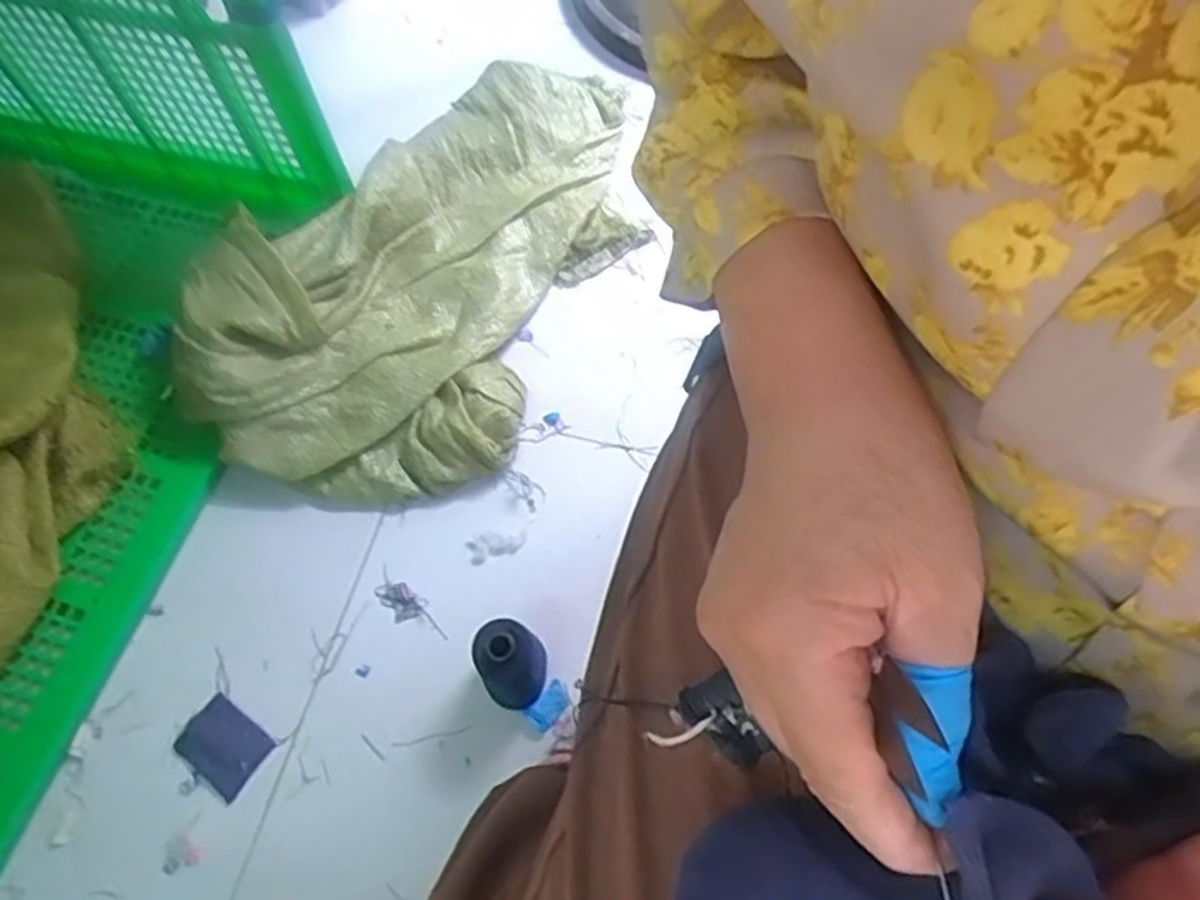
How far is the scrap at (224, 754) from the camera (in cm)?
76.6
